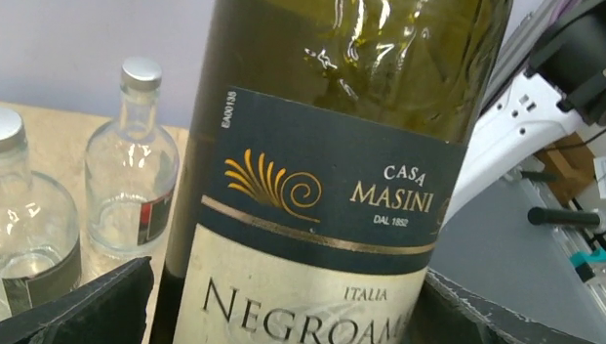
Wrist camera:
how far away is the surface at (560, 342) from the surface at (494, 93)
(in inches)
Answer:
25 inches
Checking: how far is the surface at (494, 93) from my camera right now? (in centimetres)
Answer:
63 centimetres
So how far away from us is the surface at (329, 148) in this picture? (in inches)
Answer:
4 inches
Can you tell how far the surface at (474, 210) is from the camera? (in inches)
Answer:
31 inches
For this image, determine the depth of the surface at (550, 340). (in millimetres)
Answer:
77 millimetres
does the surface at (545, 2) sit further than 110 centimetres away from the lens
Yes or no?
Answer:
No
